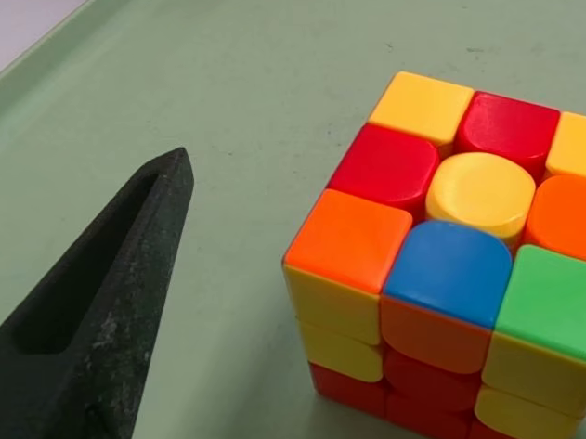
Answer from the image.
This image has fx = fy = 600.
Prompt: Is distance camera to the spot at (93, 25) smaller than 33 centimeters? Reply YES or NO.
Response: YES

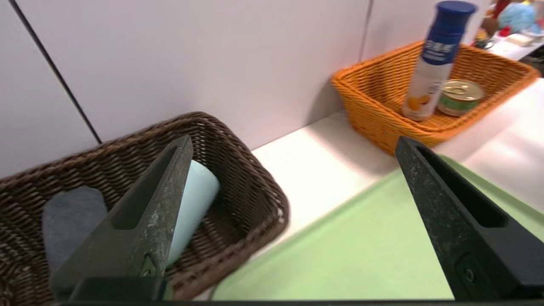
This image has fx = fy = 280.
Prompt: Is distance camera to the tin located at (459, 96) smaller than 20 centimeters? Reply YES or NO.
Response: NO

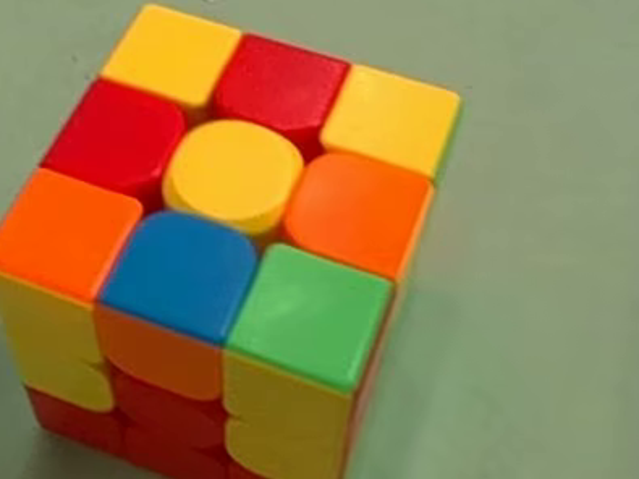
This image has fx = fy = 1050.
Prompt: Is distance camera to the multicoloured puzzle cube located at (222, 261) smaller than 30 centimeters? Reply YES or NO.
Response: YES

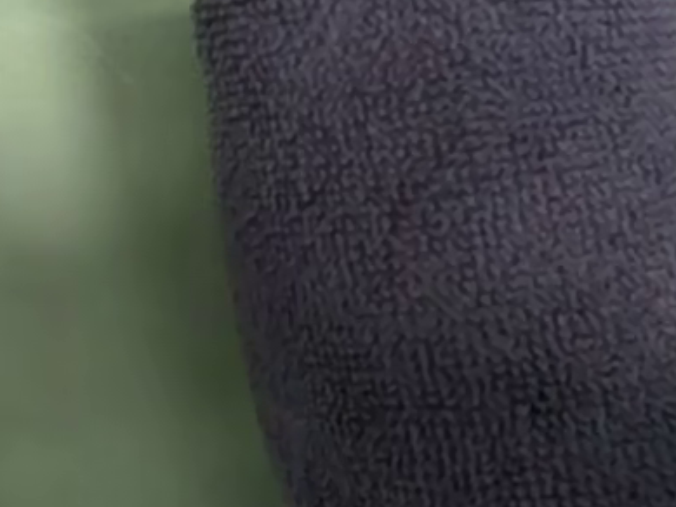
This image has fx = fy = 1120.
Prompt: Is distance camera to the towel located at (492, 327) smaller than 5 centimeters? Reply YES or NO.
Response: NO

